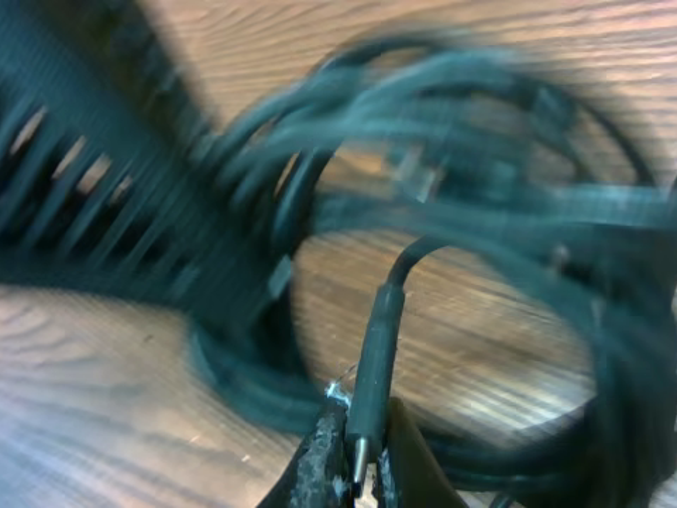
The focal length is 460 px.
Input: Measure how far point (494, 425) and point (83, 75) are from each other. (in cm) Leave out the unit.
Output: 16.2
Input: Measure how far point (263, 288) and point (114, 196) are from each other. (in cm) Leave out the unit.
Output: 2.9
Input: Measure how far point (174, 370) and point (141, 409) are from each other. (in cm) Leave out the unit.
Output: 2.6
